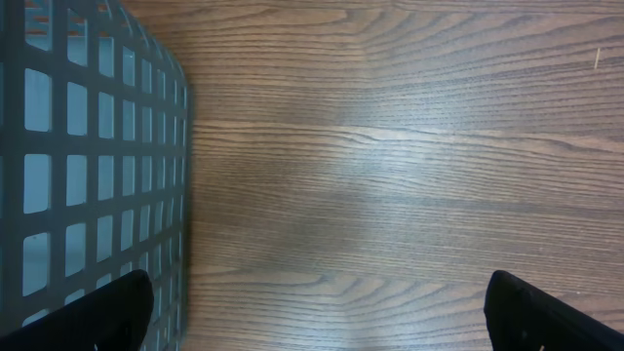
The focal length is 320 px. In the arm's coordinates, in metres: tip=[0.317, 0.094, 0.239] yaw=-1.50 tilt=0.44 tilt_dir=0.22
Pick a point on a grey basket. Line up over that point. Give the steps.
Grey basket: pixel (96, 123)
Going straight down, the gripper lands at: (329, 203)
Gap right in the picture ≈ -0.140 m
Gap up in the picture ≈ 0.064 m
Picture right, in the arm's axes = (cos(yaw), sin(yaw)) = (cos(-1.50), sin(-1.50)) = (0.071, -0.997)
Picture up, in the arm's axes = (-sin(yaw), cos(yaw)) = (0.997, 0.071)
Move = gap right · picture right + gap up · picture up = -0.140 · (0.071, -0.997) + 0.064 · (0.997, 0.071) = (0.054, 0.144) m
Goal = tip + move = (0.317, 0.094) + (0.054, 0.144) = (0.371, 0.238) m
Length of the move = √(0.054² + 0.144²) = 0.154 m
Already lined up (within 0.02 m)? 0.154 ≥ 0.02, so no
